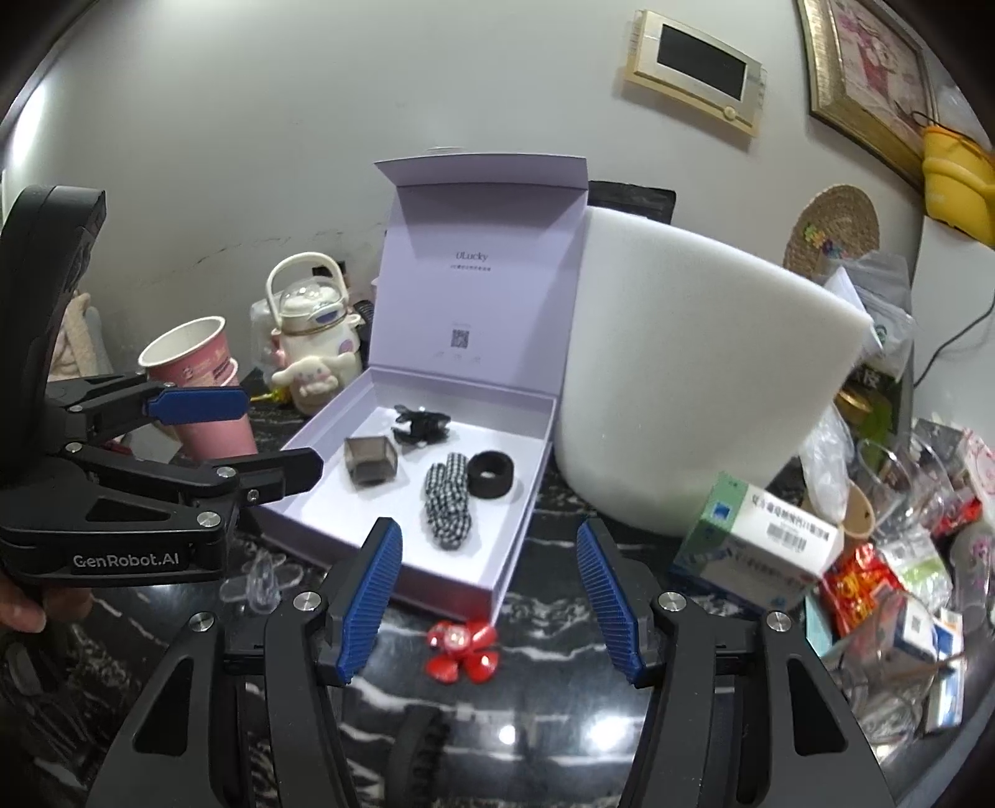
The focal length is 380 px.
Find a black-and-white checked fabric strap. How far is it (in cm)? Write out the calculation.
Location: (447, 498)
Edge pixels: (425, 503), (468, 500)
Apparent span = √((468 - 425)² + (503 - 500)²) = 43 px
Actual span ≈ 3.7 cm
Distance = focal length × actual span / apparent span = 380 × 3.7 / 43 = 32.7 cm
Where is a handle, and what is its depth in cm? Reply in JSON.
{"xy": [323, 259], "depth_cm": 39.4}
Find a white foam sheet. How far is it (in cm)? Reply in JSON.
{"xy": [706, 357], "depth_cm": 21.9}
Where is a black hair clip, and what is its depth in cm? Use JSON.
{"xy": [426, 427], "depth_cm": 39.7}
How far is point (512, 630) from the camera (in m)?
0.248
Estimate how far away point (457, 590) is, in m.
0.229
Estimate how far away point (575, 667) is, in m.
0.223
